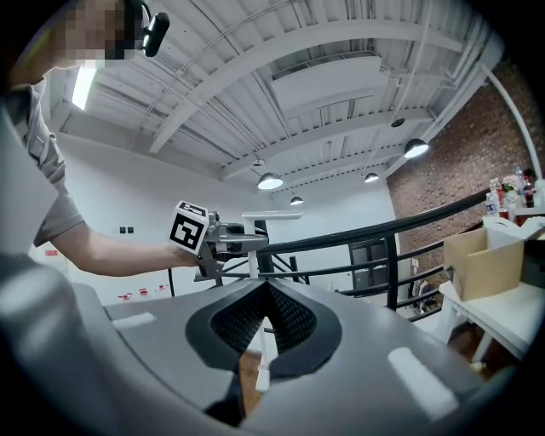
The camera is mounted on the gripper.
<question>Estimate the camera's range to the point at x=238, y=251. Report lengths in cm. Leave out the unit.</question>
<answer>23.6</answer>
<question>The point at x=175, y=234 and the point at x=186, y=123: which is further from the camera?</question>
<answer>point at x=186, y=123</answer>
<question>Hey, which is nearer the camera, the point at x=241, y=136 or the point at x=346, y=243?</question>
<answer>point at x=346, y=243</answer>
<question>For this image, is the camera closer to the point at x=346, y=170 or not, when compared with the point at x=182, y=244? (yes/no)</question>
<answer>no</answer>
